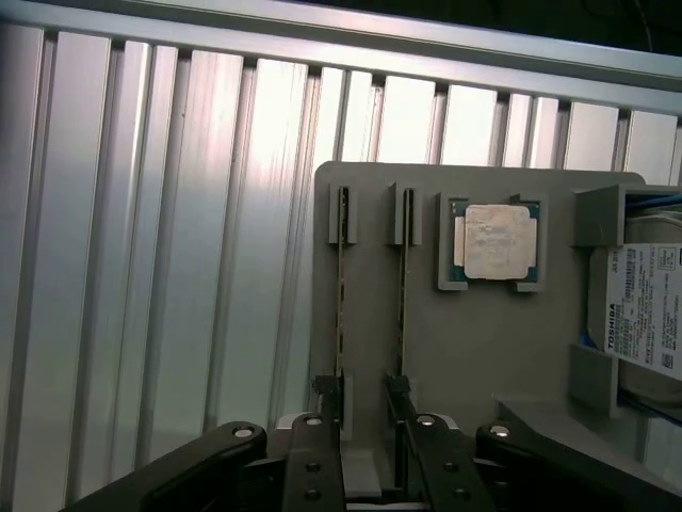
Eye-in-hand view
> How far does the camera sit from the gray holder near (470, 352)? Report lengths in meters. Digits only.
0.256
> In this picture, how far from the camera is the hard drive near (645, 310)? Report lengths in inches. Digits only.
8.1
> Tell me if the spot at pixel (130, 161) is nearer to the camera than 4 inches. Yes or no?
No
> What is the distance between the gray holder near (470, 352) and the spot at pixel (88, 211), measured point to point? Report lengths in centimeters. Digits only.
24.8
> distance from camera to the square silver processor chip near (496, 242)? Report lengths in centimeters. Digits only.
24.3
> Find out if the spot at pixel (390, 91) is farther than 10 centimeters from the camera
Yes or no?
Yes
